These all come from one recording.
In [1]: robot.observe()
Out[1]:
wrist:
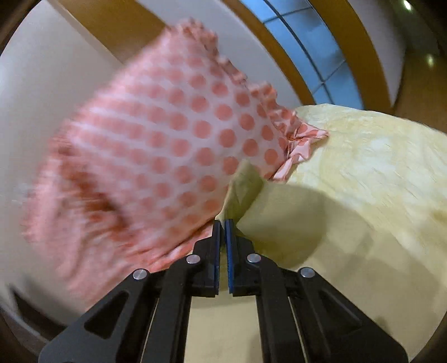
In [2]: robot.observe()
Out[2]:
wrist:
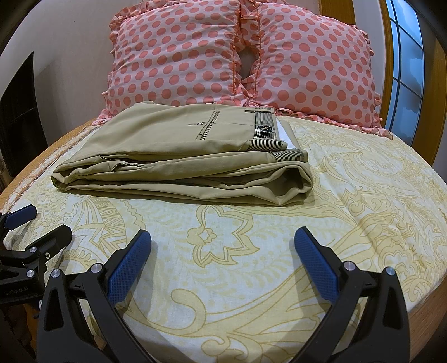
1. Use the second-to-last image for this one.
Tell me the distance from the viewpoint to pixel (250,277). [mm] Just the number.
67
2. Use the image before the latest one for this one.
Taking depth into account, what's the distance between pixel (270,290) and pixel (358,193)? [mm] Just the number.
159
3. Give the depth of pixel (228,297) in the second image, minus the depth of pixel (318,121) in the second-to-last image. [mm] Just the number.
-170
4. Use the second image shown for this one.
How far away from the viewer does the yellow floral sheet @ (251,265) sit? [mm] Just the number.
109
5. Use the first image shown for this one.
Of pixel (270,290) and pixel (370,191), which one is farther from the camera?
pixel (370,191)
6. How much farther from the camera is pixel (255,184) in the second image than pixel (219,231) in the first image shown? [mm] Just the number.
50
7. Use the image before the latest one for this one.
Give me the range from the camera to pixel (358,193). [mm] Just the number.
143
